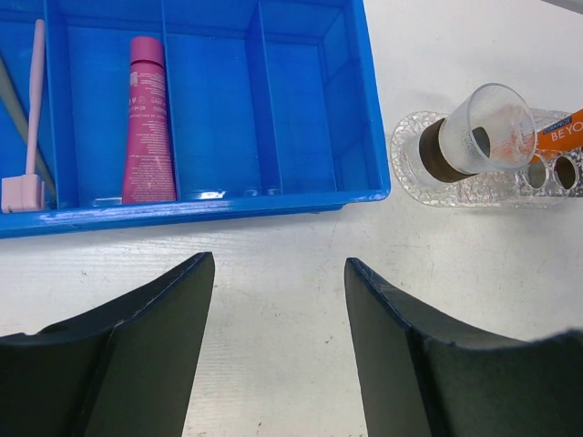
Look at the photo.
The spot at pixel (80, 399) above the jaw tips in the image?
no

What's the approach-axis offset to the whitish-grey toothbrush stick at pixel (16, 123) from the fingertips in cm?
about 15.9 centimeters

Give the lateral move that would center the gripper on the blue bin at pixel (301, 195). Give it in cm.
1.2 centimeters to the right

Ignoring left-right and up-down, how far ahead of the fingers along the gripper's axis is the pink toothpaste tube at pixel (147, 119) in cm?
about 17.5 centimeters

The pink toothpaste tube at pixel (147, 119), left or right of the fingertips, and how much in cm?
11.8 centimeters to the left

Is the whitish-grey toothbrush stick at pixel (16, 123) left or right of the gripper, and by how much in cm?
21.8 centimeters to the left

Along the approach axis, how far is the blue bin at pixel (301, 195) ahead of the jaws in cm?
about 11.2 centimeters

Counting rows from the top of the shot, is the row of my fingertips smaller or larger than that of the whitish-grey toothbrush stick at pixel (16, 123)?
larger

